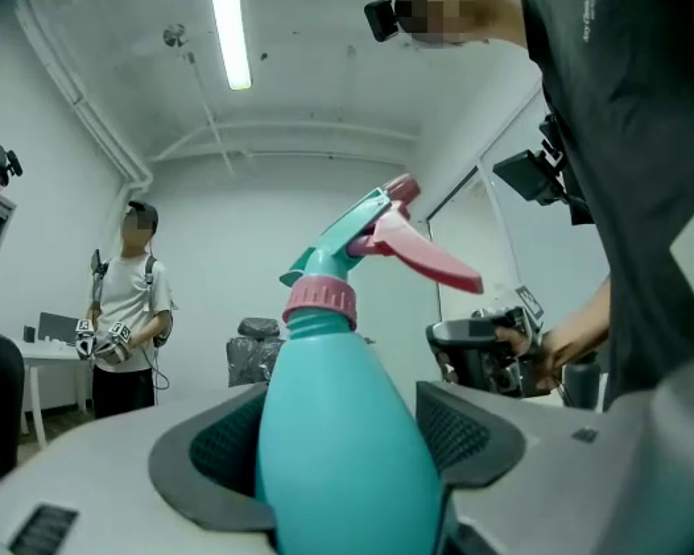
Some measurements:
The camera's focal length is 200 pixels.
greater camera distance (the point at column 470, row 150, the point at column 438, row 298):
point at column 438, row 298
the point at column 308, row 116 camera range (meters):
2.28
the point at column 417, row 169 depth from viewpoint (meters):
2.53
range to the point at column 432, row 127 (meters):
2.18
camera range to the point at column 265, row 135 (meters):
2.40
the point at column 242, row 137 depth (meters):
2.35
